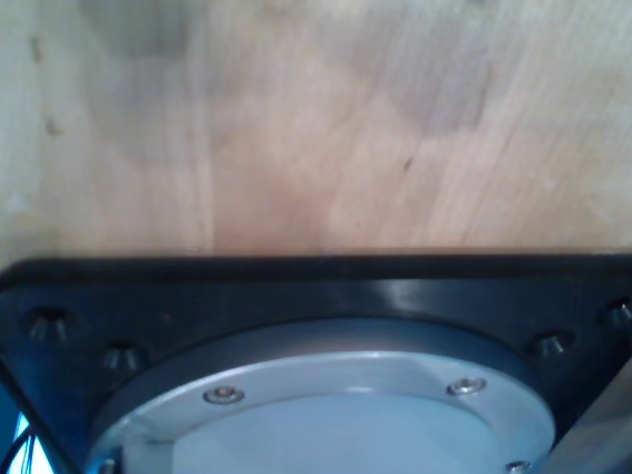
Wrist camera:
### Depth difference? the surface at <600, 394> vs. the surface at <594, 230>.
The surface at <600, 394> sits 4 cm further back.

### Depth difference? the surface at <495, 434> vs. the surface at <221, 193>.
The surface at <495, 434> sits 5 cm further back.

### What's the camera's distance to the surface at <210, 215>?
About 12 cm.

### How far back from the lens is the surface at <571, 273>?
Maybe 14 cm.

